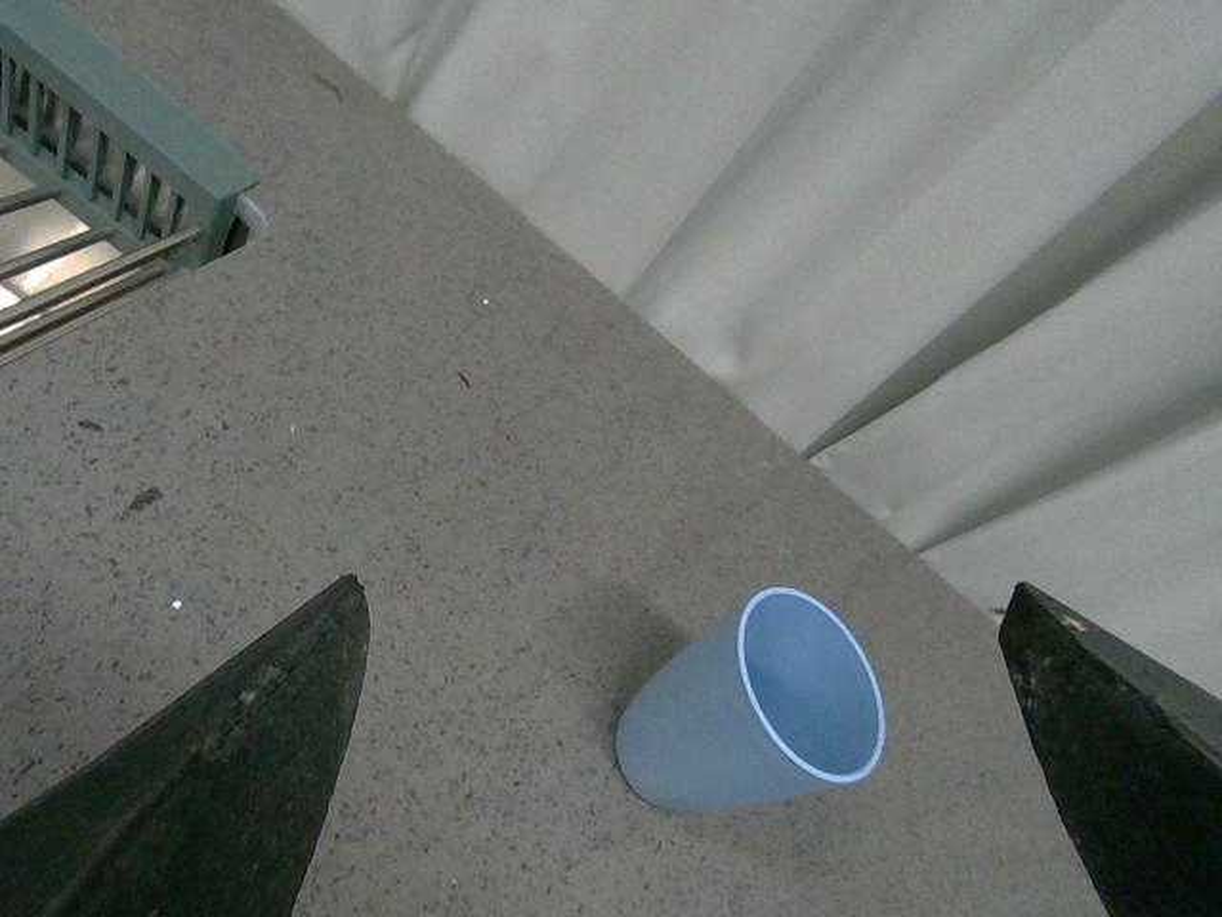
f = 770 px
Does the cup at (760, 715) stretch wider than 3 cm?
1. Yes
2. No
1
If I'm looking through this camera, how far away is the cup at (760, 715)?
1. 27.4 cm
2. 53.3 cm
1
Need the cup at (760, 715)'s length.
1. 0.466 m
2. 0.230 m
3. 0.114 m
3
